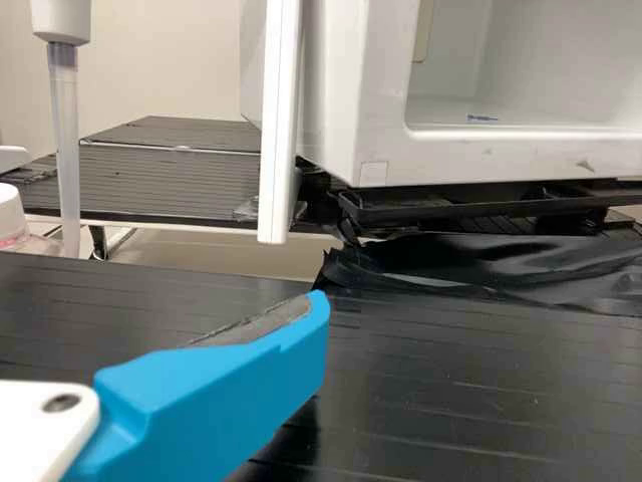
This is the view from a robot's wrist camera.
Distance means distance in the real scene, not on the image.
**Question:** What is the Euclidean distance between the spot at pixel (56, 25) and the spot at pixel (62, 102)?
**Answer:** 46 millimeters

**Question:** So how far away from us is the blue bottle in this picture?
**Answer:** I can't spot any blue bottle.

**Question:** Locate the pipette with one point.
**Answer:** (66, 131)

